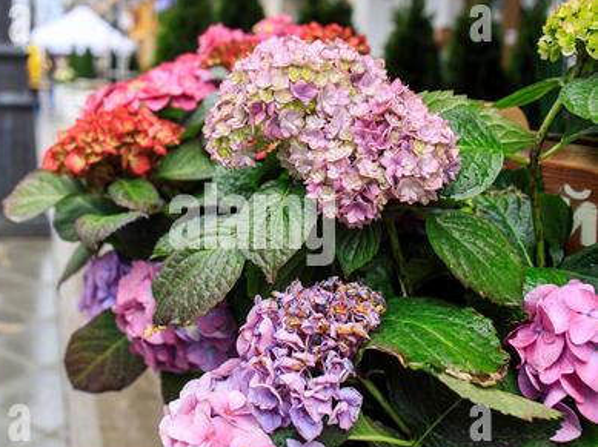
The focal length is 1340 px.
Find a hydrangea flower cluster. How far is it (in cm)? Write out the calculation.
Location: (334, 126)
Edges: (223, 83), (454, 175)
Size in the image = sqrt((454 - 223)**2 + (175 - 83)**2) = 249 px
Physical size ~ 21.3 cm
Distance from the camera = focal length * physical size / size in the image = 1340 * 21.3 / 249 = 114.6 cm
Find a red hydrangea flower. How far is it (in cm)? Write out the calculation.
Location: (112, 142)
Edges: (45, 155), (182, 129)
Size in the image = sqrt((182 - 45)**2 + (155 - 129)**2) = 139 px
Physical size ~ 16.1 cm
Distance from the camera = focal length * physical size / size in the image = 1340 * 16.1 / 139 = 155.2 cm
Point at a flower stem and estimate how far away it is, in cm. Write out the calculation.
Location: (538, 171)
Edges: (535, 263), (580, 54)
Size in the image = sqrt((580 - 535)**2 + (263 - 54)**2) = 214 px
Physical size ~ 19.9 cm
Distance from the camera = focal length * physical size / size in the image = 1340 * 19.9 / 214 = 124.6 cm
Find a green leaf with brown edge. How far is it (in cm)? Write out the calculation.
Location: (441, 340)
Edges: (382, 320), (508, 361)
Size in the image = sqrt((508 - 382)**2 + (361 - 320)**2) = 133 px
Physical size ~ 11.0 cm
Distance from the camera = focal length * physical size / size in the image = 1340 * 11.0 / 133 = 110.8 cm
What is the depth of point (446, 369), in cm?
108.4
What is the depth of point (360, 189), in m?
1.136
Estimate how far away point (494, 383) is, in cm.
108.0
